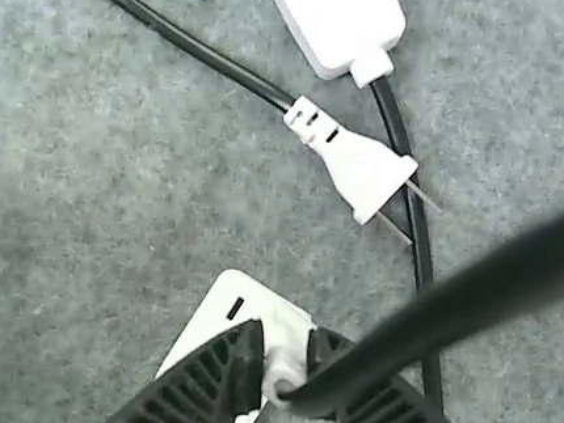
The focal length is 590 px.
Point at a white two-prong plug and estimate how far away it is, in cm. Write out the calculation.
Location: (356, 172)
Edges: (306, 98), (391, 197)
Span in pixels = √((391 - 306)² + (197 - 98)²) = 130 px
Physical span ≈ 3.8 cm
Depth = focal length × physical span / span in pixels = 590 × 3.8 / 130 = 17.2 cm
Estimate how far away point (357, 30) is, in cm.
17.4
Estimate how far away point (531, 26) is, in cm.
19.5
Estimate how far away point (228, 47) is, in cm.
19.2
